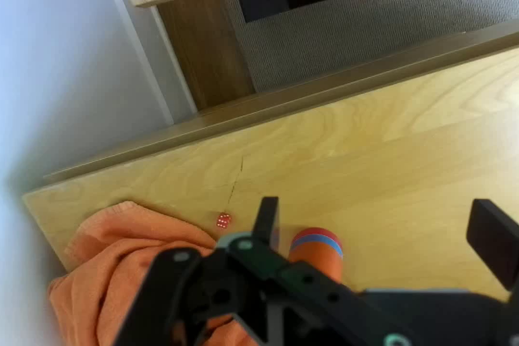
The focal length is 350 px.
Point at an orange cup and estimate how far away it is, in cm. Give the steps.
Position in the image: (316, 248)
Endpoints: (293, 238), (342, 260)
Size in the image = √((342 - 293)² + (260 - 238)²) = 54 px
Actual size ≈ 7.4 cm
Distance = focal length · actual size / size in the image = 350 · 7.4 / 54 = 48.0 cm
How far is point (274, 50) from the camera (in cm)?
112.4
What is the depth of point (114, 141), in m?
0.81
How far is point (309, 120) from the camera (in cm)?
44.2
